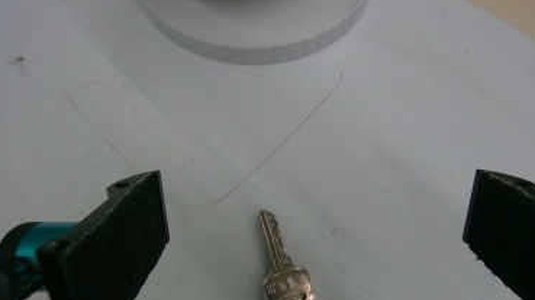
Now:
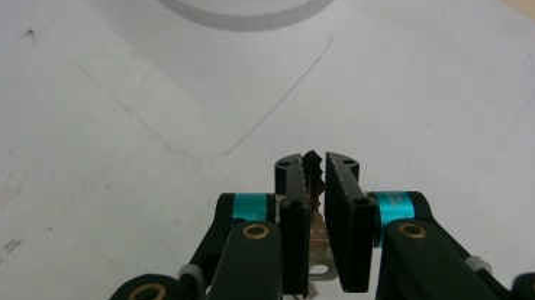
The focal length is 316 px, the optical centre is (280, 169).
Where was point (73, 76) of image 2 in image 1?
[59, 107]
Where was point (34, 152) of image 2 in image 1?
[6, 191]
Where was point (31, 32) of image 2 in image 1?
[21, 59]
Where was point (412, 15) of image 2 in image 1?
[432, 51]
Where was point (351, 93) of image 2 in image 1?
[362, 137]
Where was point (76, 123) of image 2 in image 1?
[56, 160]
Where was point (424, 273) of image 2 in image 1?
on the gripper
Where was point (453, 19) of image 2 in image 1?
[478, 57]
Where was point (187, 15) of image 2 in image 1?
[186, 45]
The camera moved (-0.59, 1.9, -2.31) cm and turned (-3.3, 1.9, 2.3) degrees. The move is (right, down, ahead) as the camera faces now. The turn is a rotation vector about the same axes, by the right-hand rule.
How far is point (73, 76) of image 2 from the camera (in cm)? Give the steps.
Same point in image 1: (59, 107)
Lens distortion: small
Corrected for the turn = (59, 107) rotated by (3.3, -1.9, -2.3) degrees = (37, 96)
Parallax in x = 37 - 73 = -36 px
Pixels from centre = 37 - 280 = -243 px
Depth = (focal length · move right - pixels from centre · move ahead) / parallax = (316 · (-0.59) - (-243) · (-2.31)) / (-36) = (-186.44 - 561.33) / (-36) = -747.77 / (-36) = 20.8 cm
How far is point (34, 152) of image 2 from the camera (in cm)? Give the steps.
Same point in image 1: (6, 191)
Lens distortion: small
Corrected for the turn = (6, 191) rotated by (3.3, -1.9, -2.3) degrees = (-11, 185)
Parallax in x = -11 - 34 = -45 px
Pixels from centre = -11 - 280 = -291 px
Depth = (focal length · move right - pixels from centre · move ahead) / parallax = (316 · (-0.59) - (-291) · (-2.31)) / (-45) = (-186.44 - 672.21) / (-45) = -858.65 / (-45) = 19.1 cm
